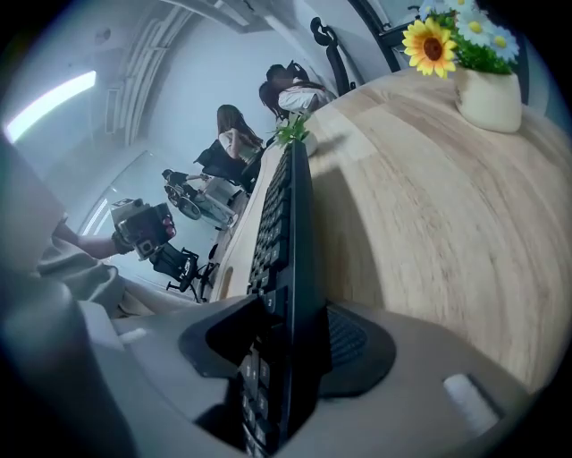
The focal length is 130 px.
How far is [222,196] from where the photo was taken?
313.9 cm

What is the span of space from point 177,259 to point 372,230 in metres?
2.598

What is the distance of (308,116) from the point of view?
21.3cm

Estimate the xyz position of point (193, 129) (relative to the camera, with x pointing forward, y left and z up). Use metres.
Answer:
(1.832, 1.679, 1.830)

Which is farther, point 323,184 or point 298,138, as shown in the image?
point 298,138

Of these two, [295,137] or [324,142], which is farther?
[324,142]

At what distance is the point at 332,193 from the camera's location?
18.4cm

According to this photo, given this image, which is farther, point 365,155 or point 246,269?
point 246,269

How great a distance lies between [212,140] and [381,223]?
292.0cm

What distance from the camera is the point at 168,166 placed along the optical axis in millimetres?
2449

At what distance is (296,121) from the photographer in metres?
0.212

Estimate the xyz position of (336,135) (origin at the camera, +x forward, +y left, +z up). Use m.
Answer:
(0.258, -0.115, 0.213)

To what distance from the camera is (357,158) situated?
0.184 meters

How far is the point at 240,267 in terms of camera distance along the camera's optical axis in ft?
0.878

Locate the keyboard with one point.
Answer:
(291,224)

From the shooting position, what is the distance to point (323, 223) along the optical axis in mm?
171

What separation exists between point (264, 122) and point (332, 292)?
2.387 m

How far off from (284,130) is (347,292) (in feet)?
0.976
